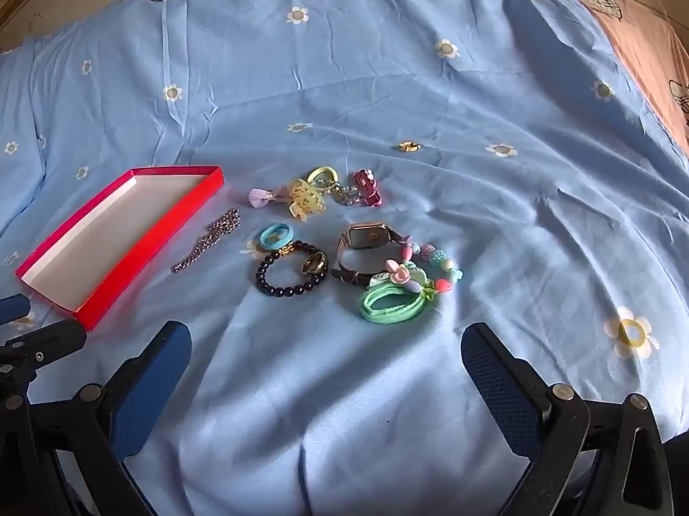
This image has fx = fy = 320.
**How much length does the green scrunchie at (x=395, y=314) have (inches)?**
1.7 inches

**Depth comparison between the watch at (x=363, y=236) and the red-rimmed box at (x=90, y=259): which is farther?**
The red-rimmed box

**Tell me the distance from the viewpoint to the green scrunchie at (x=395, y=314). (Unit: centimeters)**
19.8 centimeters

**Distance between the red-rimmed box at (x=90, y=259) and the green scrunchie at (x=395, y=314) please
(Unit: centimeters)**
38.1 centimeters

